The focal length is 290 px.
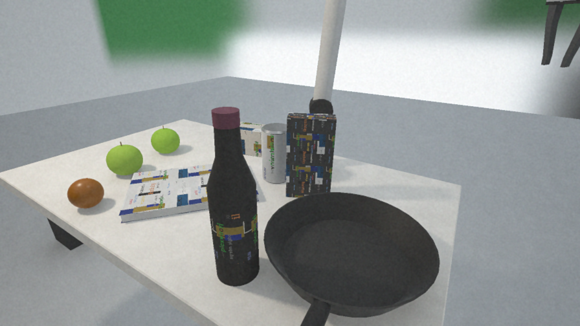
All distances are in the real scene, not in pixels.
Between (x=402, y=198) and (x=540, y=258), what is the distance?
4.378 ft

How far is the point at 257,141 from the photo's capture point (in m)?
0.746

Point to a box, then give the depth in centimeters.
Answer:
[309, 153], 53.9 centimeters

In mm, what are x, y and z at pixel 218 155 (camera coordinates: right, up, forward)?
(-80, 8, 319)

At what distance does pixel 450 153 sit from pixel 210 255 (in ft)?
8.712

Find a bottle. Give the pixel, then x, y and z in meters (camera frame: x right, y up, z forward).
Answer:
(232, 203), at (-0.065, -0.046, 0.326)

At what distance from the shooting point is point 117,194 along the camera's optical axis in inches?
23.00

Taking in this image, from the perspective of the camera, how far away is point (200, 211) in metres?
0.535

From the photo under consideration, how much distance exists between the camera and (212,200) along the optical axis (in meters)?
0.331

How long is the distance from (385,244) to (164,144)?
0.581 metres

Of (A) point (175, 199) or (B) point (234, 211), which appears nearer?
(B) point (234, 211)

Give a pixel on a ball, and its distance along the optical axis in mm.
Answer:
(85, 193), 510 mm

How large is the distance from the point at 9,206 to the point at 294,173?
6.791 feet

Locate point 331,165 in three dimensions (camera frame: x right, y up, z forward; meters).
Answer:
(0.080, -0.006, 0.546)

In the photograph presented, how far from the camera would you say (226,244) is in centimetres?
35.1

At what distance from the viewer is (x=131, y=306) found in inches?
43.94

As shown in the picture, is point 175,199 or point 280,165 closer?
point 175,199

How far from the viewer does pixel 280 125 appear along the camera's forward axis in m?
0.616

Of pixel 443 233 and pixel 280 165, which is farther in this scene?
pixel 280 165

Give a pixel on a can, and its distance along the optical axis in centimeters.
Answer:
(274, 152), 59.8 centimeters

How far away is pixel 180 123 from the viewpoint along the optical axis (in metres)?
1.014
